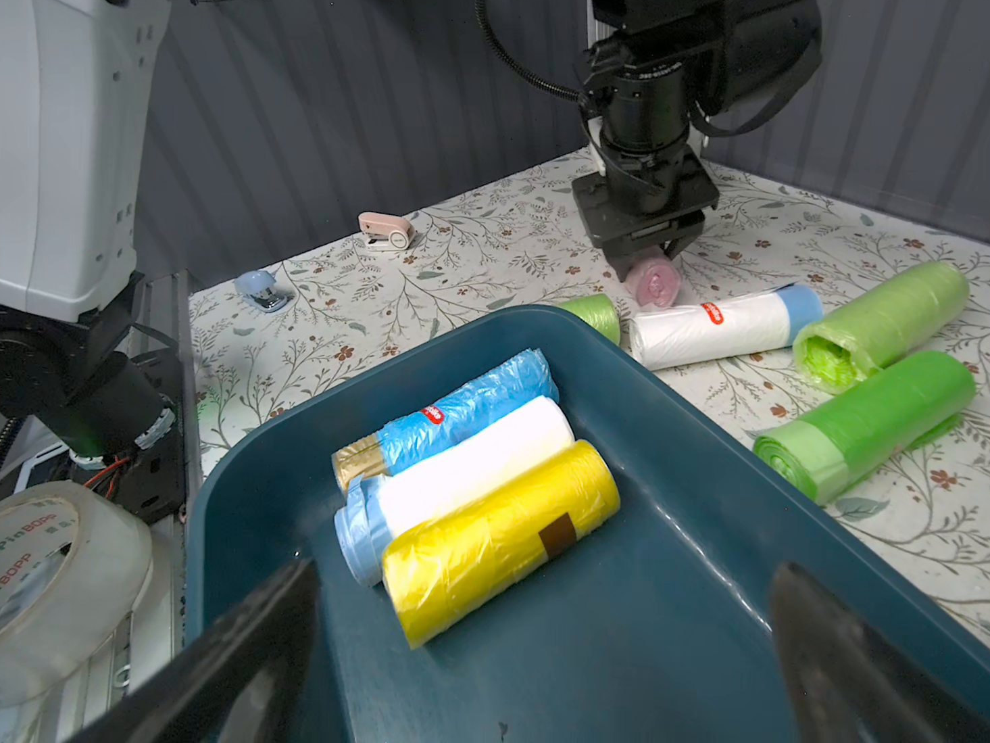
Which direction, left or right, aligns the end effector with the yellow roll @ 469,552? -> Left
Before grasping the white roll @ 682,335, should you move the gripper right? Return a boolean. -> True
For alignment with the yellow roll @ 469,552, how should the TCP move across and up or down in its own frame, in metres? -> 0.041 metres to the left and 0.110 metres down
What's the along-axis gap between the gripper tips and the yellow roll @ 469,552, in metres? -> 0.097 metres
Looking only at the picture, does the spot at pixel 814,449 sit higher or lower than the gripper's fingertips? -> Higher
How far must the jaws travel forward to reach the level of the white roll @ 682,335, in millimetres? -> 255 millimetres
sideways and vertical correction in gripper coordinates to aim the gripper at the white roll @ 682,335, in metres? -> 0.102 metres to the right and 0.074 metres down
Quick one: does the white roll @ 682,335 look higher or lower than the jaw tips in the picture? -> Higher
